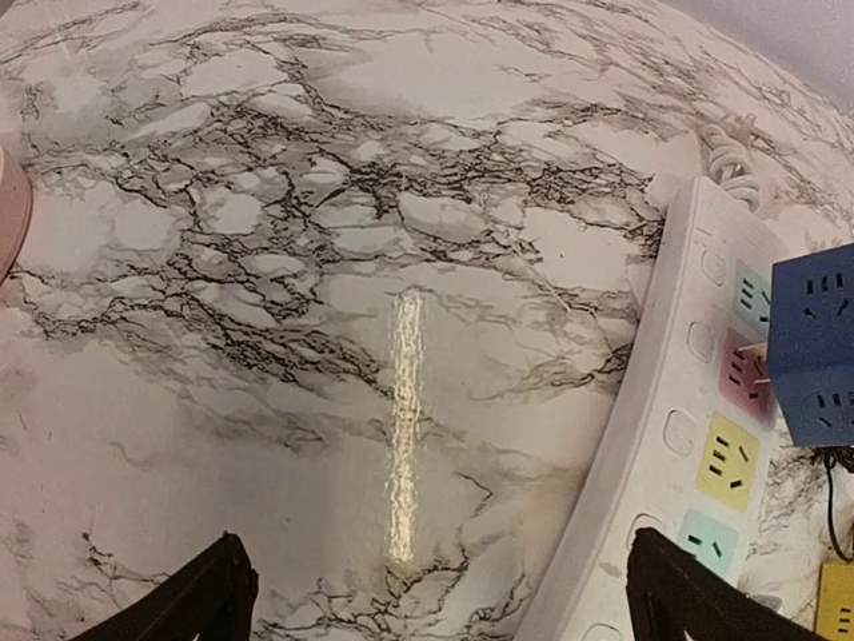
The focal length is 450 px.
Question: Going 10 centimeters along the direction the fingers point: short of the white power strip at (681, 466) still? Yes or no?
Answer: No.

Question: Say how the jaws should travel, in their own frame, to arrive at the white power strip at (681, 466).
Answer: Right: 91 millimeters / down: 21 millimeters / forward: 50 millimeters.

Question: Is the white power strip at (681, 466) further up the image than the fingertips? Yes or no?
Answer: Yes.

